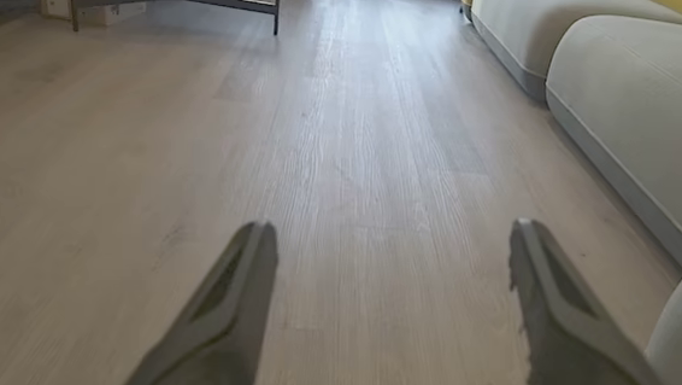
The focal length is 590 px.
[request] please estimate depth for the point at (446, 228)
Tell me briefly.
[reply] Around 115 cm.
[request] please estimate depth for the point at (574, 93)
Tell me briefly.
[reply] Looks like 153 cm.
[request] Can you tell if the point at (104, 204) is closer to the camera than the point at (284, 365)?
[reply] nope
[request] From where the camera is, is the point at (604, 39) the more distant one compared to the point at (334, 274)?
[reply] yep
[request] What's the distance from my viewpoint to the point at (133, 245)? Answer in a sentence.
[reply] Its depth is about 103 cm.
